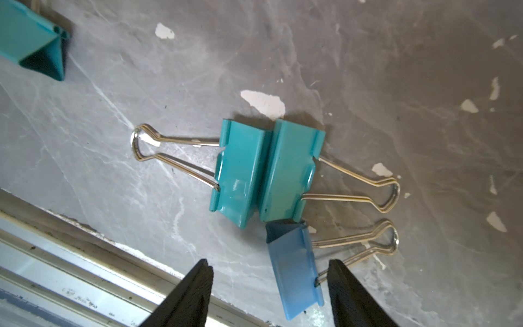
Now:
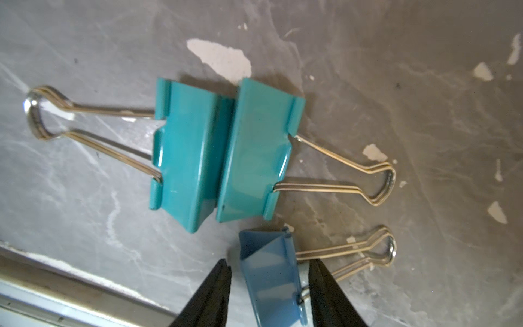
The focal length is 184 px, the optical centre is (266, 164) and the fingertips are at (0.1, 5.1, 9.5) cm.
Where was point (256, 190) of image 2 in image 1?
[288, 198]
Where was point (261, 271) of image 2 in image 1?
[283, 255]
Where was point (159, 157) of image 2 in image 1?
[219, 173]
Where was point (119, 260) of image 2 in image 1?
[179, 252]
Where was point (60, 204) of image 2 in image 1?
[142, 206]
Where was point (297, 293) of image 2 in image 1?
[314, 278]
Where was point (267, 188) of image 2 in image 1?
[296, 197]
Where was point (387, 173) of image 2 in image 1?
[393, 186]
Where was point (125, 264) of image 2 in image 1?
[183, 255]
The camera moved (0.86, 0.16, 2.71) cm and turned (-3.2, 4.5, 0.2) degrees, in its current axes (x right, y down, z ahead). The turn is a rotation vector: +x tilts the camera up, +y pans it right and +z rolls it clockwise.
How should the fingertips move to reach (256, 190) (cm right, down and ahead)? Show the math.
Same point in image 1: (288, 198)
Lens distortion: small
With the camera's turn undone = (288, 198) rotated by (3.2, -4.5, -0.2) degrees = (273, 187)
Disparity in x = 273 - 256 = 17 px
Pixels from centre = 273 - 266 = 7 px
Depth = (focal length * move right - pixels from centre * move ahead) / disparity = (184 * 0.86 - 7 * 2.71) / 17 = (158.24 - 18.97) / 17 = 139.27 / 17 = 8.2 cm
Right of the camera = (x - centre x) * depth / focal length = (256 - 266) * 8.2 / 184 = -0.4 cm
Down from the camera = (y - centre y) * depth / focal length = (190 - 164) * 8.2 / 184 = 1.2 cm
From the fingertips = (right, down, depth) - fingertips = (-0.4, 1.2, 8.2) - (0.1, 5.1, 9.5) = (-0.5, -3.9, -1.3) cm
Between the fingers? no
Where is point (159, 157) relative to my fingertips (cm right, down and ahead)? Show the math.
Same point in image 1: (219, 173)
Lens distortion: small
With the camera's turn undone = (219, 173) rotated by (3.2, -4.5, -0.2) degrees = (203, 163)
Disparity in x = 203 - 159 = 44 px
Pixels from centre = 203 - 266 = -63 px
Depth = (focal length * move right - pixels from centre * move ahead) / disparity = (184 * 0.86 - (-63) * 2.71) / 44 = (158.24 - (-170.73)) / 44 = 328.97 / 44 = 7.5 cm
Right of the camera = (x - centre x) * depth / focal length = (159 - 266) * 7.5 / 184 = -4.4 cm
Down from the camera = (y - centre y) * depth / focal length = (157 - 164) * 7.5 / 184 = -0.3 cm
From the fingertips = (right, down, depth) - fingertips = (-4.4, -0.3, 7.5) - (0.1, 5.1, 9.5) = (-4.5, -5.4, -2.0) cm
Between the fingers? no
